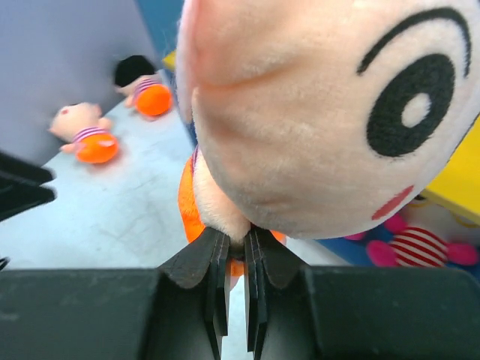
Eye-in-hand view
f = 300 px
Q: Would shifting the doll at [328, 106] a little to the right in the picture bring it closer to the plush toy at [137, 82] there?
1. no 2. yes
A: 1.
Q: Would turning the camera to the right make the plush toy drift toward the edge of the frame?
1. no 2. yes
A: 2.
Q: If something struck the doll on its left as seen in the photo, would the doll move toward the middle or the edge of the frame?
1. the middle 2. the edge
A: 2.
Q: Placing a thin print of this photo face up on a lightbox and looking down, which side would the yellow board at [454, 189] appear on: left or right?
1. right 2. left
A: 1.
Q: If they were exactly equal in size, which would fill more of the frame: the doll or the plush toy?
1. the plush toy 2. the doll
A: 2.
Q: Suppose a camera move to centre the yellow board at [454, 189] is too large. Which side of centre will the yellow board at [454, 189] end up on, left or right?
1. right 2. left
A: 2.
